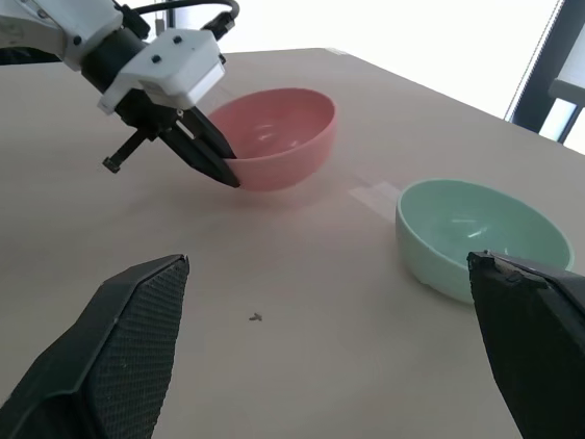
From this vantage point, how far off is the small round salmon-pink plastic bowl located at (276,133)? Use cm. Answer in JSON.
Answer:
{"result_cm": 41.5}
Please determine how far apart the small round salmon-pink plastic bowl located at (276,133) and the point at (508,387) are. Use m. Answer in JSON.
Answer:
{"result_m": 0.360}
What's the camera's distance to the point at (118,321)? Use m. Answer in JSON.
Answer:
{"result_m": 0.066}
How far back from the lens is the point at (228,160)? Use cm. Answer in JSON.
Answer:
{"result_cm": 33.9}
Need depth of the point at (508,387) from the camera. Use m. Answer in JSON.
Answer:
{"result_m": 0.081}
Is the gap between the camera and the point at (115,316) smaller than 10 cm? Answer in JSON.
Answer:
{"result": true}
